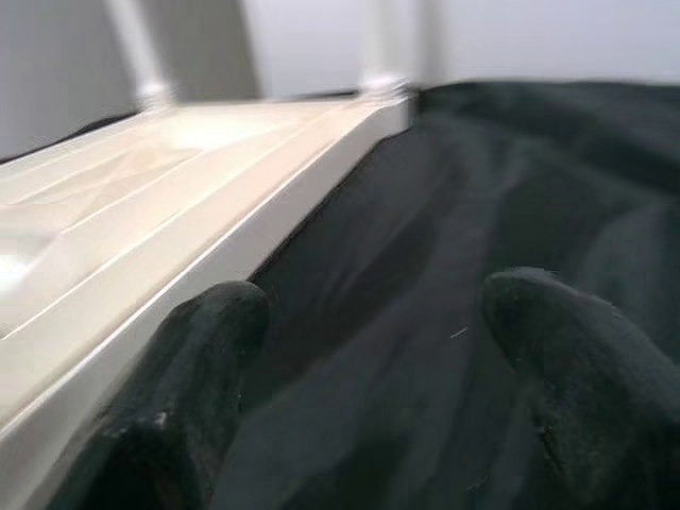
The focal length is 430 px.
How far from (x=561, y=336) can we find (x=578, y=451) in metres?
0.018

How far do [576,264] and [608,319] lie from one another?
165mm

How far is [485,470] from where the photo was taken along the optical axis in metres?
0.129

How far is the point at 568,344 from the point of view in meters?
0.070

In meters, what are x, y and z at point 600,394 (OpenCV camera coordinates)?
(0.039, 0.022, 0.064)

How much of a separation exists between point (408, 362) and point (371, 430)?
35 millimetres

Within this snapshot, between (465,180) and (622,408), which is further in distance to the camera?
(465,180)

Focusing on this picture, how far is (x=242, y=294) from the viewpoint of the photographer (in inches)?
3.46

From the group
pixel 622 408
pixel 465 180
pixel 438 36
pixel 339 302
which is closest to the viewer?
pixel 622 408

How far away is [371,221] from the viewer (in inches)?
10.81

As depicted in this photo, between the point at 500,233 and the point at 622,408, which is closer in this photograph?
the point at 622,408

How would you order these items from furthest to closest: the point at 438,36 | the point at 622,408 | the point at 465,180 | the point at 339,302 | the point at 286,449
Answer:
the point at 438,36
the point at 465,180
the point at 339,302
the point at 286,449
the point at 622,408

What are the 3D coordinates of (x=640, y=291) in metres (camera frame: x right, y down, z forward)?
(0.138, 0.019, 0.196)

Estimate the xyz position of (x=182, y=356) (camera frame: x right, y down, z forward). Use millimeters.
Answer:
(-25, 17, 68)

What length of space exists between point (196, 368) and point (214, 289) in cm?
2.5

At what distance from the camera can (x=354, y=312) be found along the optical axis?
0.652 ft

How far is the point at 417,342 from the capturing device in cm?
18.1

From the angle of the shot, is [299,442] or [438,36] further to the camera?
[438,36]

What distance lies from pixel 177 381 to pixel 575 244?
0.229 meters

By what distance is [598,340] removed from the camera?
67 mm

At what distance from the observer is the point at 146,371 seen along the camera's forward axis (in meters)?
0.064

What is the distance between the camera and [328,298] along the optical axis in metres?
0.211

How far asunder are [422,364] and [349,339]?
0.109ft
